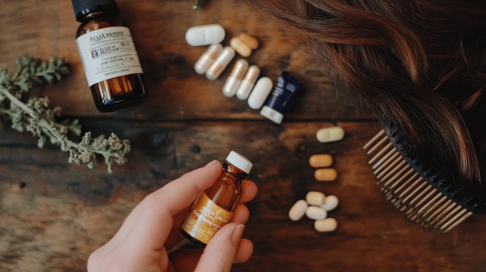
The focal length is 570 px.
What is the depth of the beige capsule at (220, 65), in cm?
33.8
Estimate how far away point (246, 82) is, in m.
0.338
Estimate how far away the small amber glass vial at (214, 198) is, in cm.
29.2
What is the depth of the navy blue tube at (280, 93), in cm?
33.5
